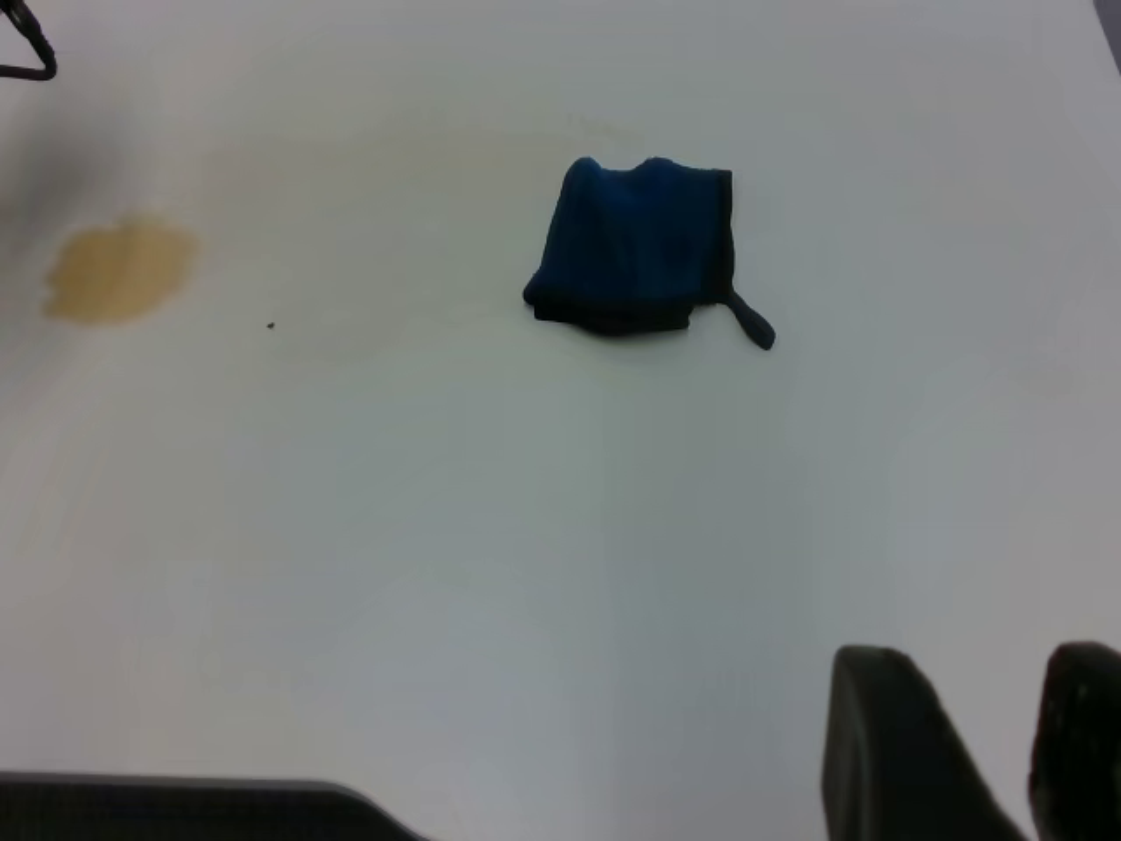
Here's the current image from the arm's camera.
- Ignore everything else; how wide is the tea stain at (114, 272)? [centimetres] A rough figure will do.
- 8 cm
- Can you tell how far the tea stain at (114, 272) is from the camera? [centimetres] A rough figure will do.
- 61 cm
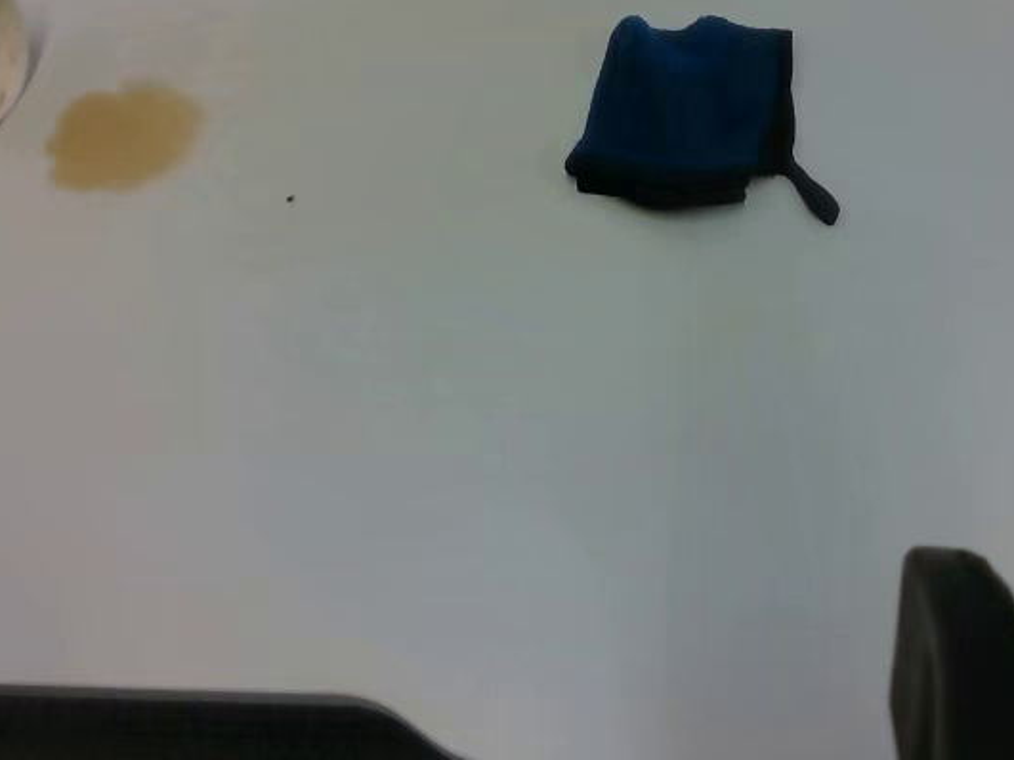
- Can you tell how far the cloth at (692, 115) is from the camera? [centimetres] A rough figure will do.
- 60 cm
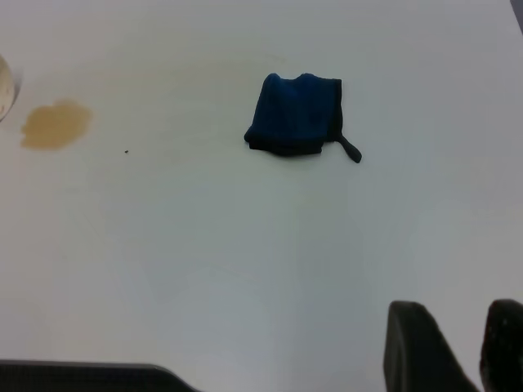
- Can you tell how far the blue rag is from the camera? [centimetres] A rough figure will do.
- 60 cm
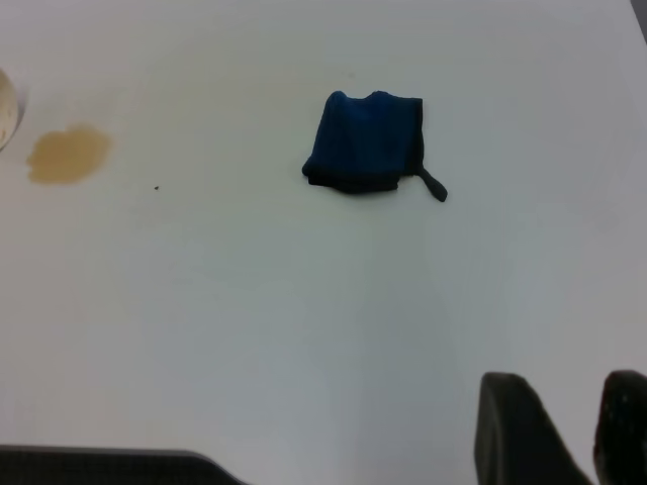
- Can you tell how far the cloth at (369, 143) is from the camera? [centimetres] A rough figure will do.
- 60 cm
